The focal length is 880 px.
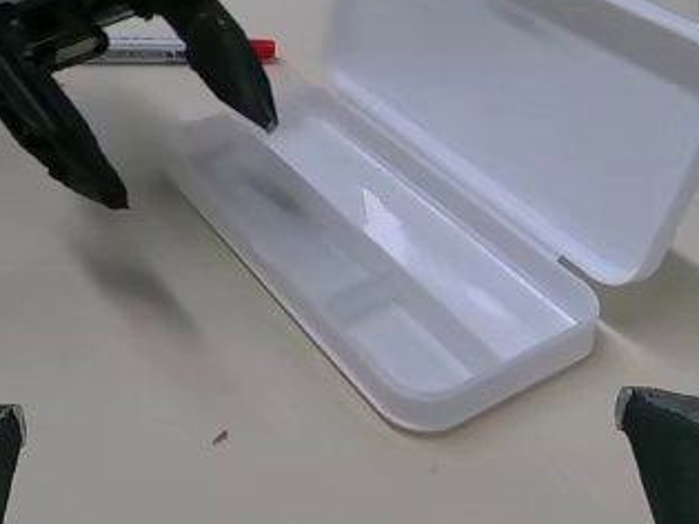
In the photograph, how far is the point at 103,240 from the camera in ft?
1.16

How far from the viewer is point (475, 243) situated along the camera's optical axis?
13.70 inches

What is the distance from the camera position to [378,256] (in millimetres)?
341

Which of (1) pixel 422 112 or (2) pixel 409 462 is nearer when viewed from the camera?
(2) pixel 409 462

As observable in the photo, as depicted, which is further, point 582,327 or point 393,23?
point 393,23

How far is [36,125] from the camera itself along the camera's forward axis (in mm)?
295

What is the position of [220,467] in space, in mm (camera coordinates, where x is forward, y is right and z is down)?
(267, -40, 65)

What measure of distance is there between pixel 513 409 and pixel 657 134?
9.7 centimetres

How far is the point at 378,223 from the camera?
357 mm

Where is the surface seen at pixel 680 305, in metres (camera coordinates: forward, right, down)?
(0.324, 0.116, 0.016)

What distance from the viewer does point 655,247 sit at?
0.978 ft

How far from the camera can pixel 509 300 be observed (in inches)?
12.69

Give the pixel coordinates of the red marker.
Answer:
(145, 52)

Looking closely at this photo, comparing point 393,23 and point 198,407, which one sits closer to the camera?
point 198,407

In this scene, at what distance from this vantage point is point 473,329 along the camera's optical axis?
0.31 m

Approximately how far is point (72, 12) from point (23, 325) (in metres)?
0.12

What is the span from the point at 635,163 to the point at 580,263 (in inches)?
1.55

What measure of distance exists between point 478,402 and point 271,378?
0.07 meters
